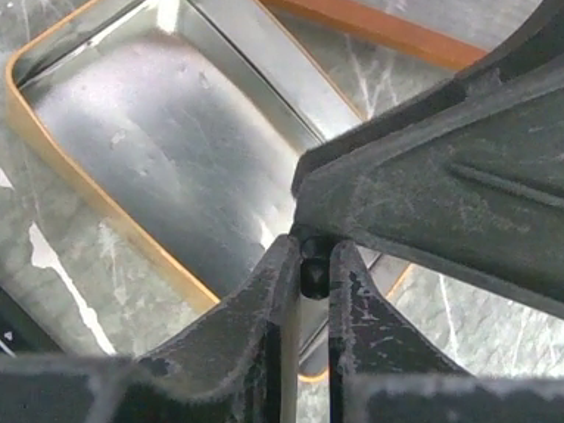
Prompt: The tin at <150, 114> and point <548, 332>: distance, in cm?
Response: 28.0 centimetres

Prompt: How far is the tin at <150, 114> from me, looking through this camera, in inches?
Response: 13.0 inches

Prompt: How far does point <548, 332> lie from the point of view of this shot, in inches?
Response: 15.8 inches

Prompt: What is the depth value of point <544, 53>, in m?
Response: 0.148 metres

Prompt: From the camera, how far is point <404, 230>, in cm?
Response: 14.5 centimetres

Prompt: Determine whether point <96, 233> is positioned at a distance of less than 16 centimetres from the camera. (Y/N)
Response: N

